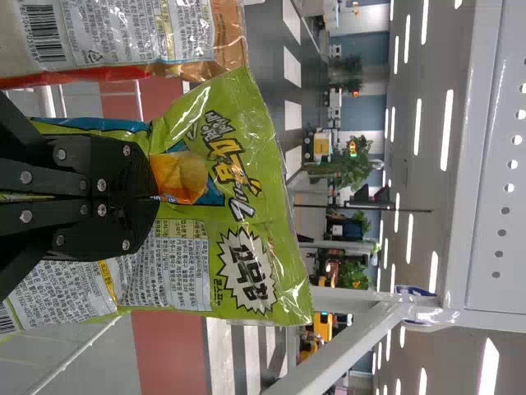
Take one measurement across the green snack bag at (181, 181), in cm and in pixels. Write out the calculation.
Physical size: about 13.5 cm
Edge pixels: (180, 309), (182, 97)
Size in the image = sqrt((182 - 180)^2 + (309 - 97)^2) = 212 px
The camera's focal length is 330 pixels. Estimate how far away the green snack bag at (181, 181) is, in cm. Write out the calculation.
Depth = focal length * physical size / size in the image = 330 * 13.5 / 212 = 21.0 cm
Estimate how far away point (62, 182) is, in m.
0.109
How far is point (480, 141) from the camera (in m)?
0.202
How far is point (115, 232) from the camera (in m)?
0.138
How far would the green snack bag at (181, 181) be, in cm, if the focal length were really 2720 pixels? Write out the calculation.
Depth = focal length * physical size / size in the image = 2720 * 13.5 / 212 = 173.2 cm
